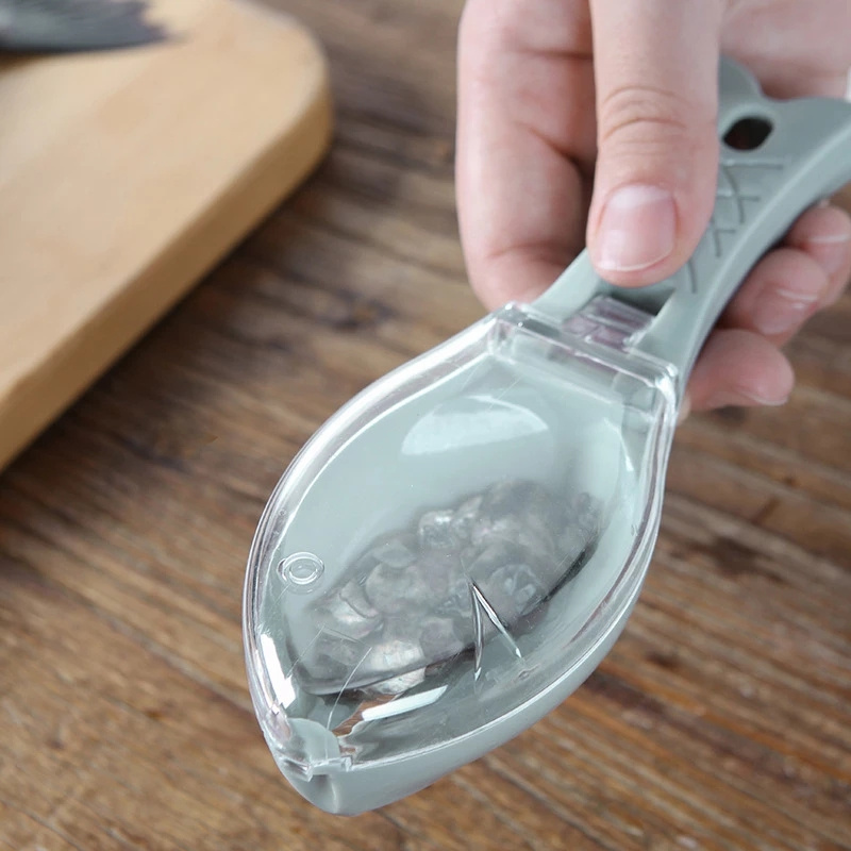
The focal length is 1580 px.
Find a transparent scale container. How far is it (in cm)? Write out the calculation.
Location: (459, 541)
Edges: (276, 758), (646, 316)
Span in pixels = √((646 − 276)² + (758 − 316)²) = 576 px
Real span ≈ 9.3 cm
Distance from the camera = focal length × real span / span in pixels = 1580 × 9.3 / 576 = 25.5 cm
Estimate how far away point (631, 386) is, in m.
0.274
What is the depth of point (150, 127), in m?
0.377
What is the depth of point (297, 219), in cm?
38.0
